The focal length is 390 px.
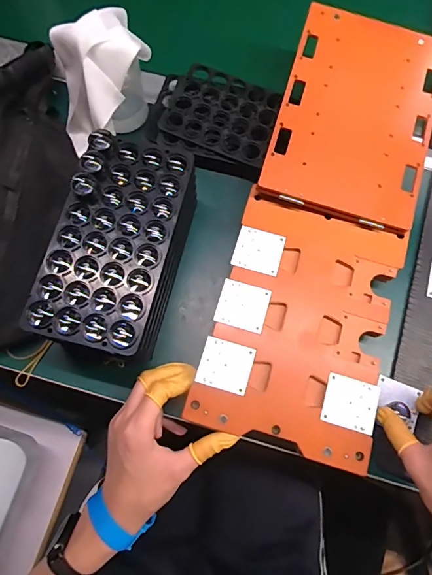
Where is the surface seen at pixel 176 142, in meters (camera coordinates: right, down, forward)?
(-0.045, -0.164, 0.445)

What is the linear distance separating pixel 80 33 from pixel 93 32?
0.012 meters

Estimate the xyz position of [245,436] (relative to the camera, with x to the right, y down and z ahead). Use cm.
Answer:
(2.7, 13.4, 35.5)

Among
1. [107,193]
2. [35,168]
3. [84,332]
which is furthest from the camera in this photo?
[35,168]

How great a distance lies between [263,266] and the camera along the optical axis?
0.397 metres

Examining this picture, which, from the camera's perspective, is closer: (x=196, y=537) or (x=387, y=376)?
(x=387, y=376)

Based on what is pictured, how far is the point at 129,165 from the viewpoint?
0.369m

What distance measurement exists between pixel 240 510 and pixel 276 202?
358 mm

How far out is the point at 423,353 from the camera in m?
0.404

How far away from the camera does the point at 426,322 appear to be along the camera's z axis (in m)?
0.410

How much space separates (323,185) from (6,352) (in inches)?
14.32

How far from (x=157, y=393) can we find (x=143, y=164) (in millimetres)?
212

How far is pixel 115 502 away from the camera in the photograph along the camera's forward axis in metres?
0.352

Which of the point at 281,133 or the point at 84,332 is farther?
the point at 281,133

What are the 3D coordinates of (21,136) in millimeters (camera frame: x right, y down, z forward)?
(-217, -168, 440)

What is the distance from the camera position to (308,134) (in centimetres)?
40.9

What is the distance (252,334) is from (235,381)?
4.7cm

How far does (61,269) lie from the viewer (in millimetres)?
338

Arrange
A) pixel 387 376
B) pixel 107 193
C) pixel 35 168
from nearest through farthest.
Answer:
pixel 107 193
pixel 387 376
pixel 35 168

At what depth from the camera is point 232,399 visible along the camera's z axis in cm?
36.3

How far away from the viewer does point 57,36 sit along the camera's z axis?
38.2 centimetres

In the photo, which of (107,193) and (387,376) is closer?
(107,193)

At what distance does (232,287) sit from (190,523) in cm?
30.4
